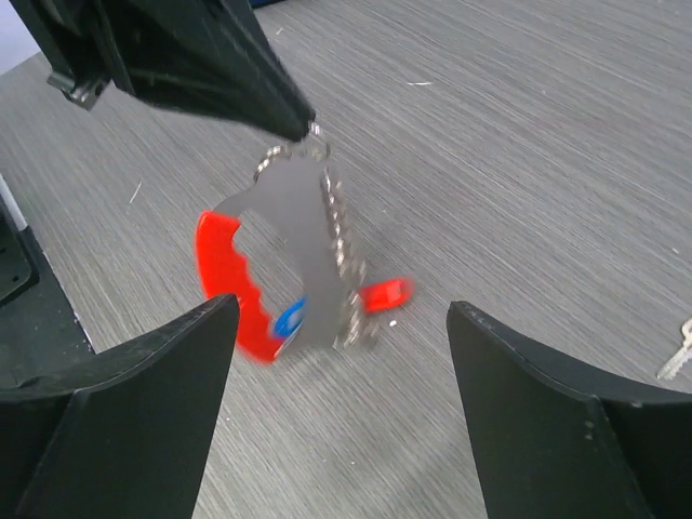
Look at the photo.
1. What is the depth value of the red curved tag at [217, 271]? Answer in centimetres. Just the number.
22.5
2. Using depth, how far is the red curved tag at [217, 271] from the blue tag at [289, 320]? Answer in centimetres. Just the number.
6.4
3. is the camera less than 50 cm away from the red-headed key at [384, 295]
Yes.
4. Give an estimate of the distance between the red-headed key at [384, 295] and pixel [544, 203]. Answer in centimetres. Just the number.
14.6
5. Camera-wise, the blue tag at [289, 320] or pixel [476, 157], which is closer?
blue tag at [289, 320]
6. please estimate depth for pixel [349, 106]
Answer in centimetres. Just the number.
40.7
